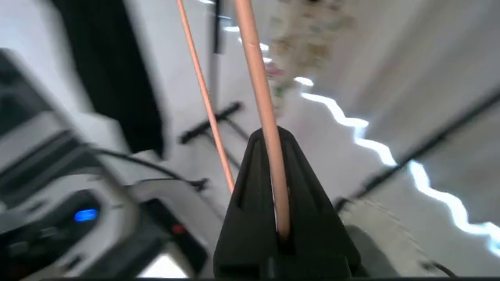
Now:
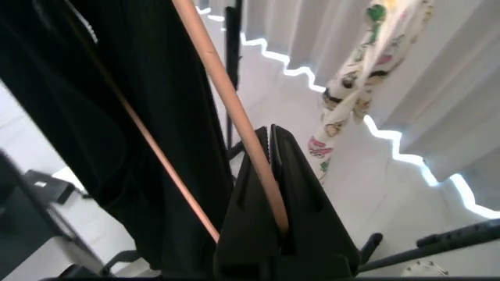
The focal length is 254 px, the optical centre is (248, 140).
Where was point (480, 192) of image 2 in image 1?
[436, 167]
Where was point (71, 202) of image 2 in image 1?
hidden
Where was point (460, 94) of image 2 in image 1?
[419, 72]
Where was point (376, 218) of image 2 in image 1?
[342, 186]
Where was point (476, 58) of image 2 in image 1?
[431, 39]
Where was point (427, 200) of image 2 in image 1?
hidden
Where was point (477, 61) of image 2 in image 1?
[432, 41]
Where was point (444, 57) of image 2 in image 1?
[407, 38]
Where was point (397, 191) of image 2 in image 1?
[363, 164]
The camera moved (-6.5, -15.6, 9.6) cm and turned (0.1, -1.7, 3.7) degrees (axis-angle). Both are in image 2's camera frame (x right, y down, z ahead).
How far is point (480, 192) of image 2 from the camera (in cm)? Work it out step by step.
In image 1: (436, 167)
Lens distortion: too large to triangulate
Depth by eye ≈ 110.1 cm
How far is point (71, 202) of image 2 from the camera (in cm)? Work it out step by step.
In image 1: hidden, so can't triangulate
Depth by eye ≈ 101.8 cm
